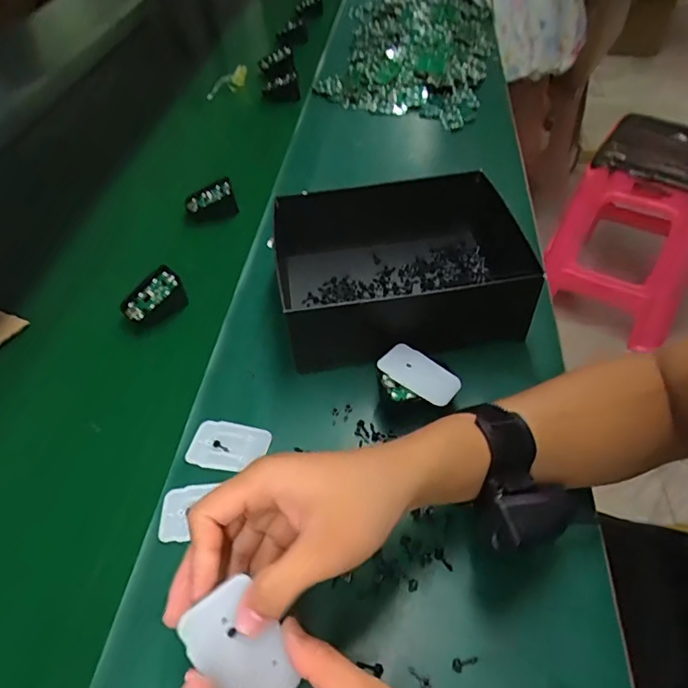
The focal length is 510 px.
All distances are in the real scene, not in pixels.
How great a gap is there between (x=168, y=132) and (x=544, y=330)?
4.434 ft

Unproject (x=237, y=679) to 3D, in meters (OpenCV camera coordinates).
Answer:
(-0.055, 0.174, 0.265)

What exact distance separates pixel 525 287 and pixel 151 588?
38.4 cm

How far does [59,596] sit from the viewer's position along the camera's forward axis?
0.650m

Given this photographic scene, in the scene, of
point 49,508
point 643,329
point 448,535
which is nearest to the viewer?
point 448,535

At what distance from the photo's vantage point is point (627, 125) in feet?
4.585

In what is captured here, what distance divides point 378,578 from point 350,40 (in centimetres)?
115.4

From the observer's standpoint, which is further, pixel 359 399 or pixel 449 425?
pixel 359 399

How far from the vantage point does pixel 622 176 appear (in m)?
1.249

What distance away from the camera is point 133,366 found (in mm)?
675

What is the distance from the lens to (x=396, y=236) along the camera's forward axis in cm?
60.7

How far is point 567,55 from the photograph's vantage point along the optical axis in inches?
55.46

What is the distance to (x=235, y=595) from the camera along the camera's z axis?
0.888ft

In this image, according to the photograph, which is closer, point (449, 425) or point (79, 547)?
point (449, 425)

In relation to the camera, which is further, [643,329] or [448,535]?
[643,329]

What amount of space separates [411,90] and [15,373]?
0.773 metres

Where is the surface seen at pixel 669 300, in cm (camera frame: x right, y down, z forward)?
(90.2, -12.0, 140.9)

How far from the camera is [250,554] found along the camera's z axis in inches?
12.52

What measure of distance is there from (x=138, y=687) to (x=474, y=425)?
0.926 ft

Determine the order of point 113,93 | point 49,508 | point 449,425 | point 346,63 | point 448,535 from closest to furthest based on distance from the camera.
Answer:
point 449,425, point 448,535, point 49,508, point 346,63, point 113,93

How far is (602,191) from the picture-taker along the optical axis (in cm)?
131.2

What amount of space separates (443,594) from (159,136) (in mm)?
1503

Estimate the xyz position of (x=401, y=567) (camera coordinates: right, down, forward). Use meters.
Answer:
(0.042, 0.162, 0.369)
